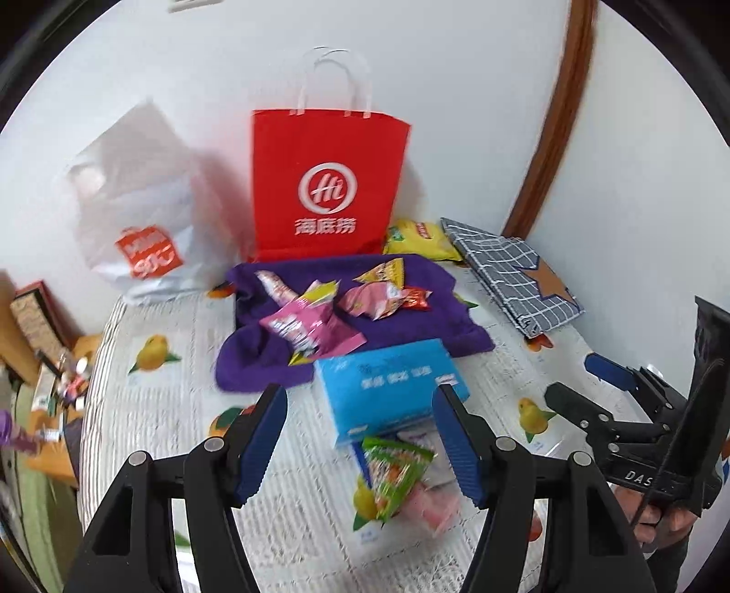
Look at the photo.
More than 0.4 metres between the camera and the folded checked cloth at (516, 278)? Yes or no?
Yes

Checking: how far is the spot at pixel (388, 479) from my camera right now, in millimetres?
206

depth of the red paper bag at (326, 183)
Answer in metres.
0.379

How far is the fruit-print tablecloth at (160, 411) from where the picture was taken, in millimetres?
262

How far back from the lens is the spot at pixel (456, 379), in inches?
11.6

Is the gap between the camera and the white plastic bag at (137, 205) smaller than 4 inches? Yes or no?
No

